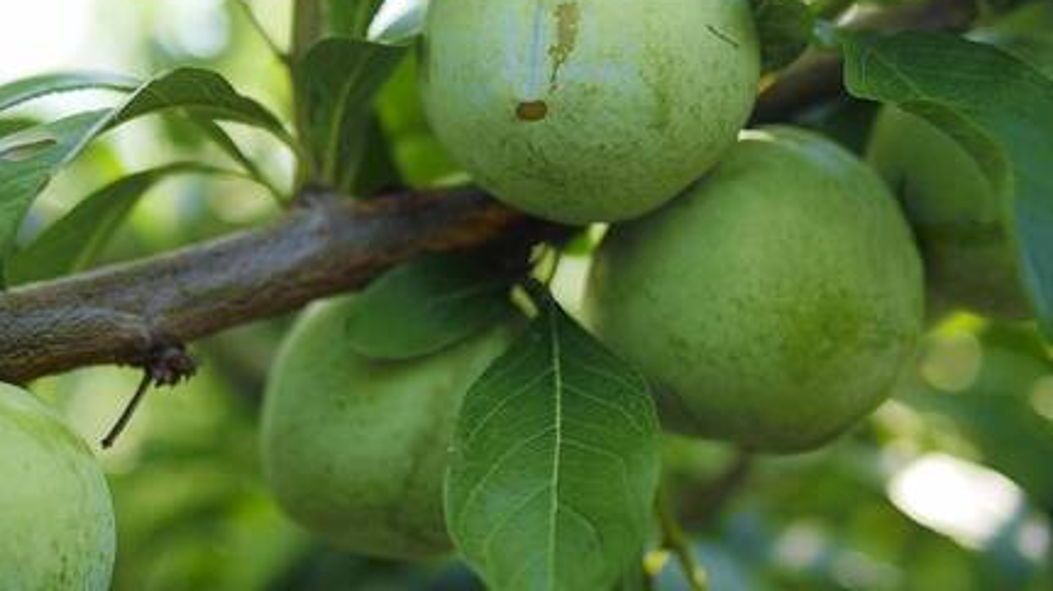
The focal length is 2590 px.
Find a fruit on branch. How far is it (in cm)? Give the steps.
Pixel: (765, 294)
Edge pixels: (626, 357), (910, 230)
Size in pixels = √((910 - 626)² + (357 - 230)²) = 311 px
Physical size ≈ 4.8 cm
Depth = focal length × physical size / size in pixels = 2590 × 4.8 / 311 = 40.0 cm
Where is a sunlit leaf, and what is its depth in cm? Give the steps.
Pixel: (94, 223)
Edge pixels: (8, 279), (196, 162)
Size in pixels = √((196 - 8)² + (279 - 162)²) = 221 px
Physical size ≈ 3.8 cm
Depth = focal length × physical size / size in pixels = 2590 × 3.8 / 221 = 44.5 cm
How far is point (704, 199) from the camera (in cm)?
40.3
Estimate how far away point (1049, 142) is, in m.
0.358
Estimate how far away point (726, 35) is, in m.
0.376
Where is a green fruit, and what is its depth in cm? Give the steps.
Pixel: (587, 62)
Edge pixels: (426, 72), (756, 50)
Size in pixels = √((756 - 426)² + (72 - 50)²) = 331 px
Physical size ≈ 4.8 cm
Depth = focal length × physical size / size in pixels = 2590 × 4.8 / 331 = 37.6 cm
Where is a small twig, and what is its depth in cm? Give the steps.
Pixel: (152, 374)
Edge pixels: (101, 448), (182, 348)
Size in pixels = √((182 - 101)² + (448 - 348)²) = 129 px
Physical size ≈ 1.9 cm
Depth = focal length × physical size / size in pixels = 2590 × 1.9 / 129 = 38.1 cm
